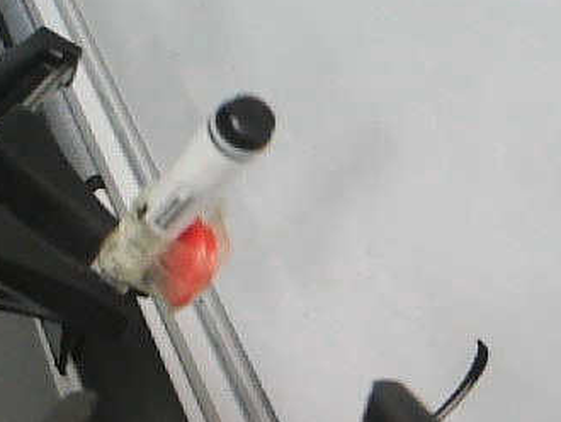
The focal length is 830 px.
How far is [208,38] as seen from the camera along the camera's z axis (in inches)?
14.51

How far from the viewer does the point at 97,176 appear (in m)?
0.582

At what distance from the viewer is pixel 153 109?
443 millimetres

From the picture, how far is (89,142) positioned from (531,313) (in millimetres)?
379

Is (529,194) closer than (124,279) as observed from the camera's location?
Yes

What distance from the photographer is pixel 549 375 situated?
0.226m

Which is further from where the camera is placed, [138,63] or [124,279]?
[138,63]

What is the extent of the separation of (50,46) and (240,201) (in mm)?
109

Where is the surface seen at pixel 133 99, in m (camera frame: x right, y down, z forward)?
(-0.083, -0.063, 0.469)

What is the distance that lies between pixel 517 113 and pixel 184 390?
329mm

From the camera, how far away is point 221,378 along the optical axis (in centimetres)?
43.6

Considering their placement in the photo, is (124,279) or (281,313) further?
(281,313)

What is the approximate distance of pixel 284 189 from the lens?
33.3 centimetres

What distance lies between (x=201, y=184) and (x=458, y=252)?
0.087 m

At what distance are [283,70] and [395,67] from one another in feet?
0.226

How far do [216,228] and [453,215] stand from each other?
70 millimetres

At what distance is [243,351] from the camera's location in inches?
15.67

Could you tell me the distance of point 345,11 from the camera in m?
0.277

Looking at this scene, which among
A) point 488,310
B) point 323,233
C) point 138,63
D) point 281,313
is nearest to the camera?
point 488,310

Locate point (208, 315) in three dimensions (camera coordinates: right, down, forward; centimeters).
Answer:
(-3.7, 5.3, 41.8)

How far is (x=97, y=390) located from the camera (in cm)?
70.0

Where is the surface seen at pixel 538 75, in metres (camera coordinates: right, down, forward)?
(0.064, -0.034, 0.212)

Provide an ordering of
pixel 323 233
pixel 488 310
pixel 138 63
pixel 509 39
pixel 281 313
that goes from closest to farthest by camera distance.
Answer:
pixel 509 39 < pixel 488 310 < pixel 323 233 < pixel 281 313 < pixel 138 63
